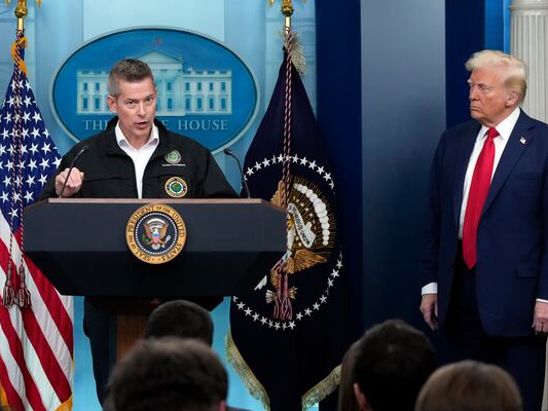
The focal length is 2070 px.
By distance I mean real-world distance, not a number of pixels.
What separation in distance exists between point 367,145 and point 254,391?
1.28 metres

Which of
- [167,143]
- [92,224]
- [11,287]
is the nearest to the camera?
[92,224]

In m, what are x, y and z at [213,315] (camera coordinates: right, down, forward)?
(-0.29, 0.54, 10.01)

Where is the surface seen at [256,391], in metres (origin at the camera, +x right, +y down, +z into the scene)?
(-0.08, 0.86, 9.55)

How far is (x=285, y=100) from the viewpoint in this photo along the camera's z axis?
963 centimetres

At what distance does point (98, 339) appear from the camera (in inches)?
281

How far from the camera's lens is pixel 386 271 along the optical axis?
367 inches

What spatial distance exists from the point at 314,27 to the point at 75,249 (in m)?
4.20

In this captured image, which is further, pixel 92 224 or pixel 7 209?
pixel 7 209

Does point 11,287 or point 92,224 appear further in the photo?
point 11,287

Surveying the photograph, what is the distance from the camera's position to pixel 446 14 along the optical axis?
9716 millimetres

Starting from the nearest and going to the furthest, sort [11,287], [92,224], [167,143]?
[92,224] < [167,143] < [11,287]

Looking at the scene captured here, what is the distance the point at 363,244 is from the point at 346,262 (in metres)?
0.37

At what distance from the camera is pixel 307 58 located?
392 inches

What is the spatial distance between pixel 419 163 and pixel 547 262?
1986 millimetres

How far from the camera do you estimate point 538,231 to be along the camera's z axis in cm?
754

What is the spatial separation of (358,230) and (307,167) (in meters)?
0.41

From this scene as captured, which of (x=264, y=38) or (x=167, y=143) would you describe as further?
(x=264, y=38)

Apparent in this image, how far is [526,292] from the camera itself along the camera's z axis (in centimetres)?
749

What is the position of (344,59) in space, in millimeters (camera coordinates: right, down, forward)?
(325, -670, 9453)

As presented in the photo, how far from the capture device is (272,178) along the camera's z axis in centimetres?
959

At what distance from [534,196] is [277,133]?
235 centimetres

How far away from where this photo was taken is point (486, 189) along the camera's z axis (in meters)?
7.60
